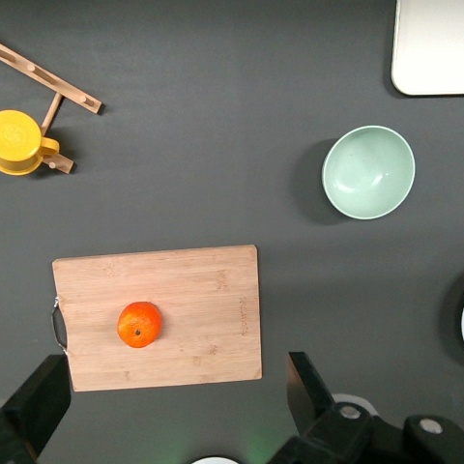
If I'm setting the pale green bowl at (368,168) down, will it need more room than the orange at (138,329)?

Yes.

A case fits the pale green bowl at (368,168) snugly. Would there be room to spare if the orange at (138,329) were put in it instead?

Yes.

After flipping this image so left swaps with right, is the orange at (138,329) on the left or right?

Right.

